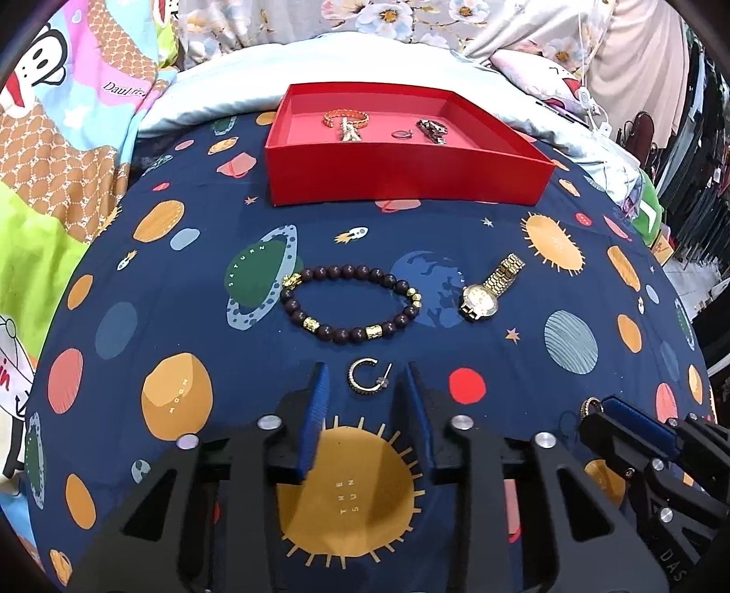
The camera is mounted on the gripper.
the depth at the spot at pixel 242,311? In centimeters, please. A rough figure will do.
14 centimeters
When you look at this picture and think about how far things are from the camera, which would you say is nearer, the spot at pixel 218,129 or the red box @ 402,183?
the red box @ 402,183
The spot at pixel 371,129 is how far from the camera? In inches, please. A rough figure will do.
12 inches
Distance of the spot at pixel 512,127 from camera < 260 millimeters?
no
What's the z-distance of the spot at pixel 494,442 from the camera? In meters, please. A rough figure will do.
0.07 meters
